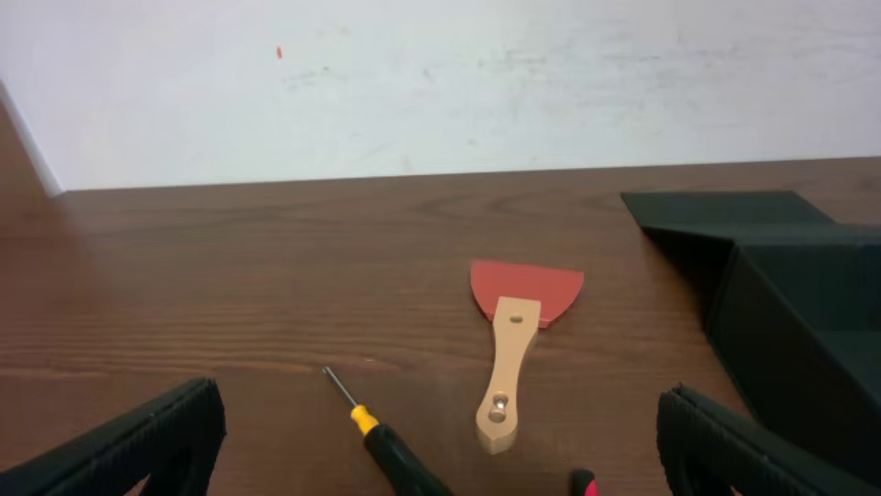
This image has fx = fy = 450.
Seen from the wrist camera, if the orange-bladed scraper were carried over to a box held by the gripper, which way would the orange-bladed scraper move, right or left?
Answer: left
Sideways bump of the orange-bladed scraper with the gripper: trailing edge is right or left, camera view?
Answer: left
